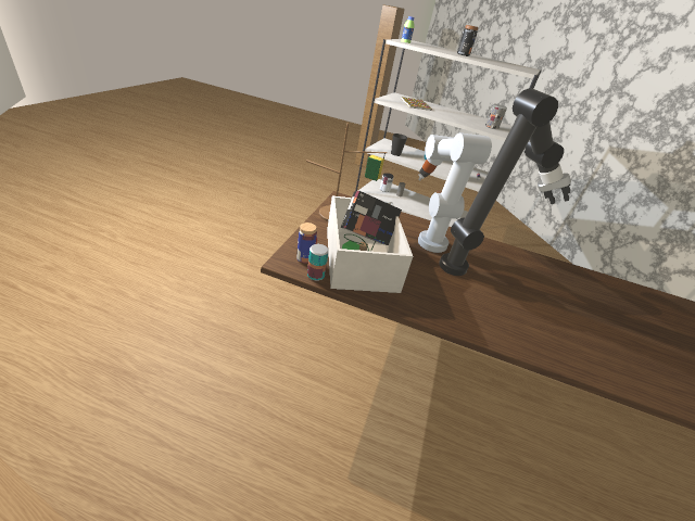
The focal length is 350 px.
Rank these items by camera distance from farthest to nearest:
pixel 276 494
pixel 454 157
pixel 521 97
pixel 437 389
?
pixel 437 389, pixel 276 494, pixel 454 157, pixel 521 97

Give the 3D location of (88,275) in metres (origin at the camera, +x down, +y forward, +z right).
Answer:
(0.090, 2.178, -1.595)

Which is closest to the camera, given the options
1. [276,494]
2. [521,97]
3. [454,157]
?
[521,97]

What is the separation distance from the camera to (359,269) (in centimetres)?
121.8

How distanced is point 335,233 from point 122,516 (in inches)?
50.42

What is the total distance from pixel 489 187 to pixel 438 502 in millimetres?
1296

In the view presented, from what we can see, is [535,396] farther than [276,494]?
Yes

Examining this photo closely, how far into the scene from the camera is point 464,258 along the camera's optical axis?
1.42m

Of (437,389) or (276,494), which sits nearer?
(276,494)

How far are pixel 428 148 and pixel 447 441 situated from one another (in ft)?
4.52

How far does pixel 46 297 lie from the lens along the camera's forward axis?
6.539 ft

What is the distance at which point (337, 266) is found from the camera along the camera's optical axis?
120.1cm

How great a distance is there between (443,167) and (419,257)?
86.2cm

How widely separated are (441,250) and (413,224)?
9.39 inches

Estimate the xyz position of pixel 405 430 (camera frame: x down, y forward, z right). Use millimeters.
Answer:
(820, 1706, 280)

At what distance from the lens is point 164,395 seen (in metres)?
1.66

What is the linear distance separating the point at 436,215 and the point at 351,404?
101.9cm

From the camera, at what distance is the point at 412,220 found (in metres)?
1.75

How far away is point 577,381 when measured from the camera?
1102 millimetres

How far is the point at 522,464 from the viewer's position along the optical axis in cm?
166.5

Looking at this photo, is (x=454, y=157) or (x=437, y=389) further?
(x=437, y=389)

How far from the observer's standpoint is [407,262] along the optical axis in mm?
1214

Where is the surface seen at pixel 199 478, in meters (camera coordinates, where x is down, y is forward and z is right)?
(0.870, 1.414, -0.593)
